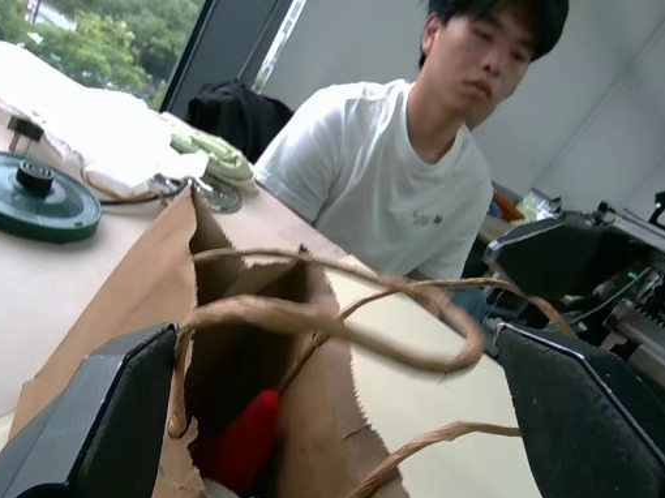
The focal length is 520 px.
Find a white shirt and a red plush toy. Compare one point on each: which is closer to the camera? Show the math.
White shirt: at (343, 163), depth ≈ 92.5 cm
Red plush toy: at (230, 459), depth ≈ 23.0 cm
Comparison: 23.0 < 92.5
Closer to the camera: red plush toy
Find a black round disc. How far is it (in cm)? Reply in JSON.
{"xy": [16, 194], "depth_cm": 40.1}
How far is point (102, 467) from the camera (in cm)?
6.6
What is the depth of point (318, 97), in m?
0.933
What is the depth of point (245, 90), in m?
0.963
